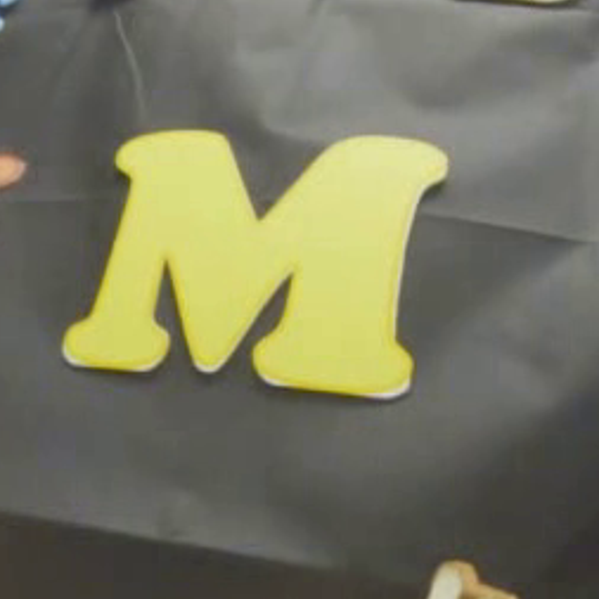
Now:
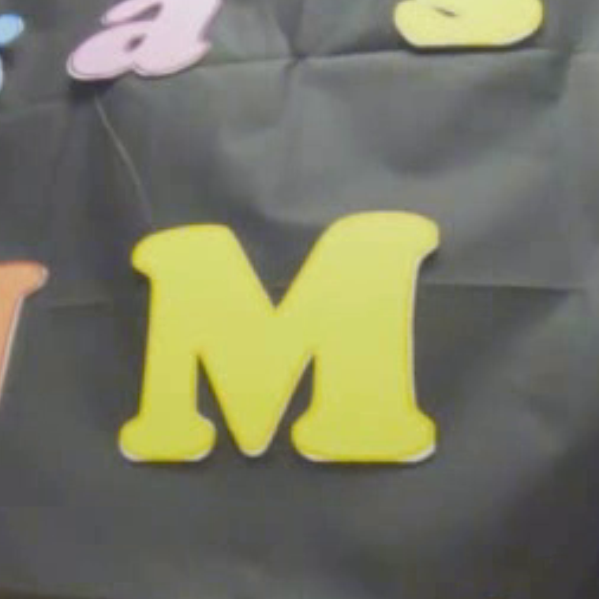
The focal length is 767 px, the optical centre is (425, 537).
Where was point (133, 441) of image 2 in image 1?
[79, 344]
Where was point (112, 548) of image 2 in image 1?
[34, 461]
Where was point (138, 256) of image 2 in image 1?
[122, 156]
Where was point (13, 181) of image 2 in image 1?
[13, 79]
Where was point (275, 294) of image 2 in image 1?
[261, 207]
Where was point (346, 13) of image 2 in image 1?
out of view
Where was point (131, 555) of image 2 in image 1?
[53, 471]
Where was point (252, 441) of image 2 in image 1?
[208, 356]
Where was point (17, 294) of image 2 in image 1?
out of view
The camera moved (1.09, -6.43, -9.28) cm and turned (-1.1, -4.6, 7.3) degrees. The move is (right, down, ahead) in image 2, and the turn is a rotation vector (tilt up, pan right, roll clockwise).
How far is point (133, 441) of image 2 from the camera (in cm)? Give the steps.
Match in image 1: (79, 344)
Lens distortion: too large to triangulate
Depth ≈ 79.9 cm
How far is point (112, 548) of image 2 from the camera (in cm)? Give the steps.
Match in image 1: (34, 461)
Lens distortion: too large to triangulate
Depth ≈ 79.0 cm
